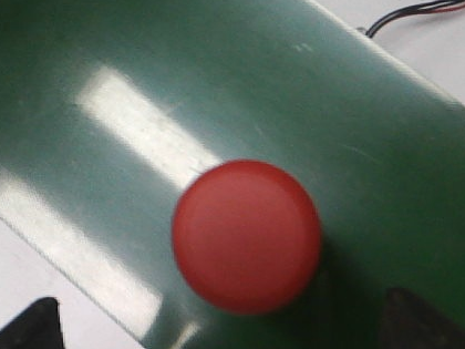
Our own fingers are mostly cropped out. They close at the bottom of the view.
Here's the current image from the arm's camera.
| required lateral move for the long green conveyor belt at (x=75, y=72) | left |
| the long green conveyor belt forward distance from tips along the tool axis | 12.9 cm |
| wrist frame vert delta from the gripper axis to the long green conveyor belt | 3.6 cm up |
